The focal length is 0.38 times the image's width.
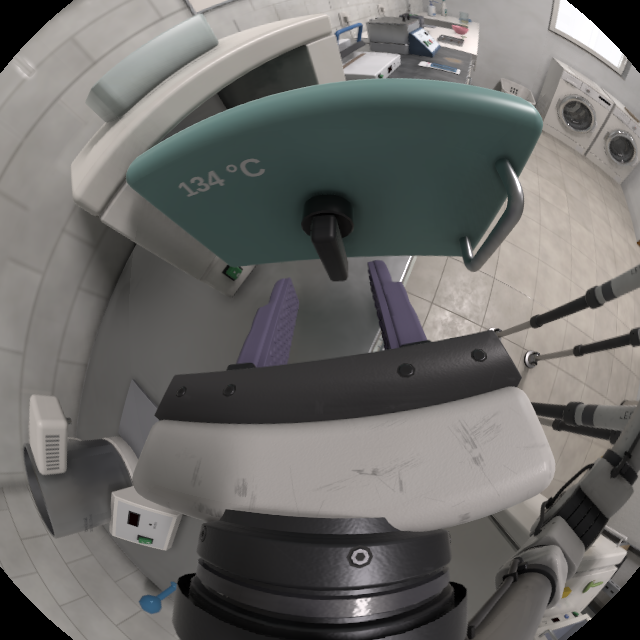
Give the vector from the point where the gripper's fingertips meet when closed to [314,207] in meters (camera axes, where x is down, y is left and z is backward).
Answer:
(-0.047, 0.011, 0.009)

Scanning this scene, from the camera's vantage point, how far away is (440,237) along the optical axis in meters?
0.181

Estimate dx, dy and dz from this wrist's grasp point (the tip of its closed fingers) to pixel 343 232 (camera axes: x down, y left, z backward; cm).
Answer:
(-3.7, -0.9, -1.0)

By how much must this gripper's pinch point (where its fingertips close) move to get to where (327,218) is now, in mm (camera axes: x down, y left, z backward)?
(-39, 3, 11)

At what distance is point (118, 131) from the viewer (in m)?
0.107

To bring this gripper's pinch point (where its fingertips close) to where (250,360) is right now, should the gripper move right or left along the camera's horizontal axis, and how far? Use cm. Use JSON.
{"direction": "left", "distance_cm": 3.5}

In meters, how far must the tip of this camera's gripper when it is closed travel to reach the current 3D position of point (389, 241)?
0.083

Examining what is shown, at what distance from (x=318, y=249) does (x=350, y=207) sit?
0.036 m

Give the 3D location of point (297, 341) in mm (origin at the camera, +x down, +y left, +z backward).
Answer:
(28, 29, -316)

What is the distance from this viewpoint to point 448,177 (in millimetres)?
115

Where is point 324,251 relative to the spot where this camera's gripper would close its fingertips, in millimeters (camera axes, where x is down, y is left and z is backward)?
(-20, 4, 0)

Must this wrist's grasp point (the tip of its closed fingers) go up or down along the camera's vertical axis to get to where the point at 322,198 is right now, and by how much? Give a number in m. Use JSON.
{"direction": "up", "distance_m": 0.054}

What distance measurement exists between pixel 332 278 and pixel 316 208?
0.066 m

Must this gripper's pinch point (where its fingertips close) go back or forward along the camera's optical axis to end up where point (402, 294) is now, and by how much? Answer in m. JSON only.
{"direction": "back", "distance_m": 0.046}

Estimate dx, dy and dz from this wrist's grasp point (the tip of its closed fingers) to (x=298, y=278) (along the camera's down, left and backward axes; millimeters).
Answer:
(-35, 37, -186)

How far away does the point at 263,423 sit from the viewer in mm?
58

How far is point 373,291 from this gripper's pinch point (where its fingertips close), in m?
0.035

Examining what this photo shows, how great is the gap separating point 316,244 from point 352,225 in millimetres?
30

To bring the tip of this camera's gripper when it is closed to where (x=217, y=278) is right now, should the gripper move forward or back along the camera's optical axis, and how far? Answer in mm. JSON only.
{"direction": "forward", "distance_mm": 145}

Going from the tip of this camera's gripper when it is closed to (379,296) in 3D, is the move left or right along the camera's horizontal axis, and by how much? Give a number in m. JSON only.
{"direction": "right", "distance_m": 0.020}
